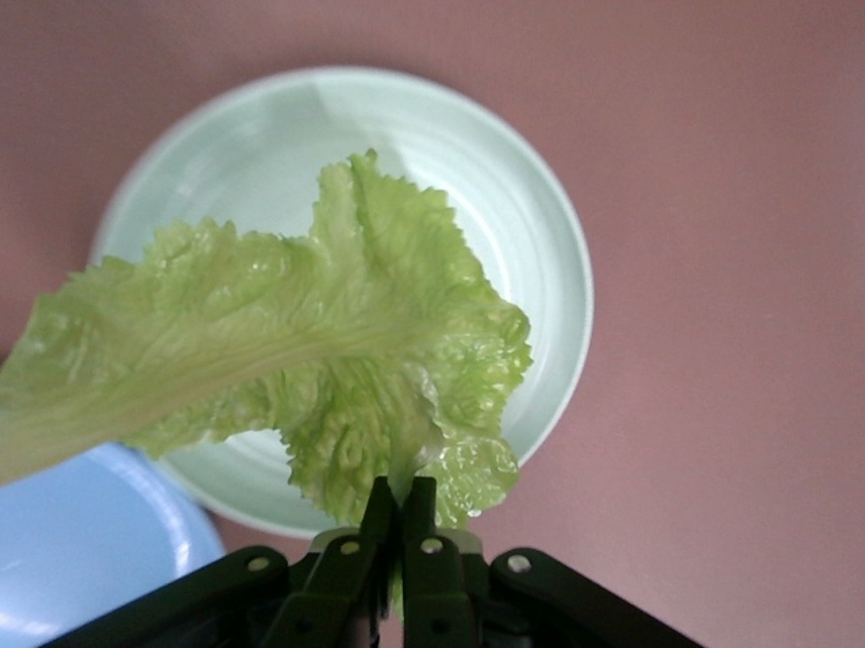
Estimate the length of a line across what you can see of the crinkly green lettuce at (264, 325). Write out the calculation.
Actual span ≈ 12.8 cm
Edges: (38, 300), (528, 356)
Apparent span = √((528 − 38)² + (356 − 300)²) = 493 px
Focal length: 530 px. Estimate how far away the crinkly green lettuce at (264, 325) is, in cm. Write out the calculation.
Depth = focal length × actual span / apparent span = 530 × 12.8 / 493 = 13.8 cm
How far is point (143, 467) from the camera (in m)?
0.224
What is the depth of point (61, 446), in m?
0.128
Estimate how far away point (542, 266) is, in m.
0.227
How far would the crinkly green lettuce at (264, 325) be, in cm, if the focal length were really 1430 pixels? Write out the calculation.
Depth = focal length × actual span / apparent span = 1430 × 12.8 / 493 = 37.1 cm
